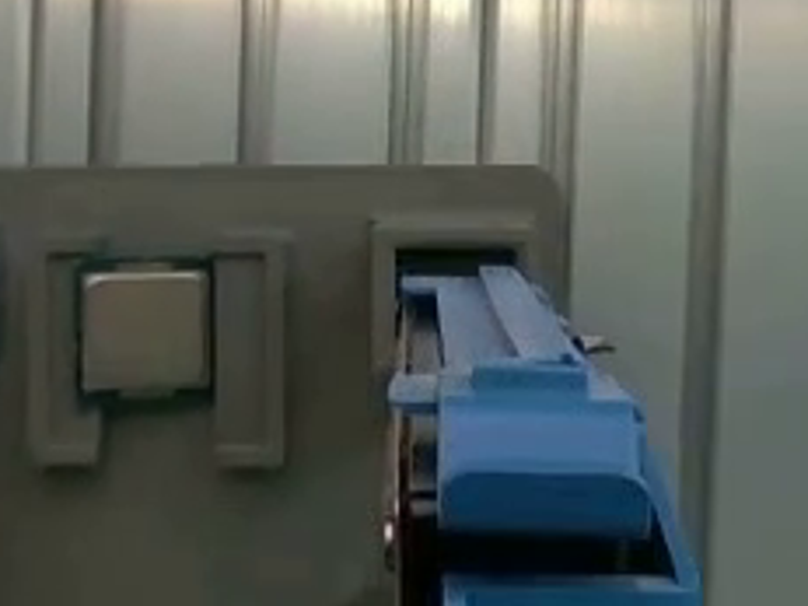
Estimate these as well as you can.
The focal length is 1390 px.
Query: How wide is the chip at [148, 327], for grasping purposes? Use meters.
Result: 0.03 m
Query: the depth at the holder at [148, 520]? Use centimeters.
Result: 36 cm
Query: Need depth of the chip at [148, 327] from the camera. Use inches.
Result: 14 in
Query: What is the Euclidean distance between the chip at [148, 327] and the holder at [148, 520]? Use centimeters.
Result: 5 cm
